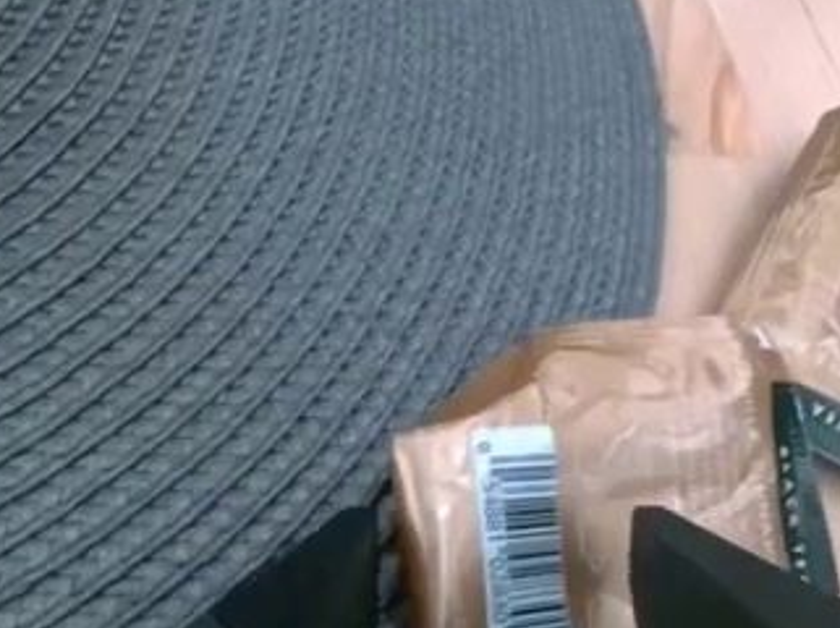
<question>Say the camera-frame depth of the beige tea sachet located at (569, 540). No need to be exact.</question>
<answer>Roughly 4 inches</answer>
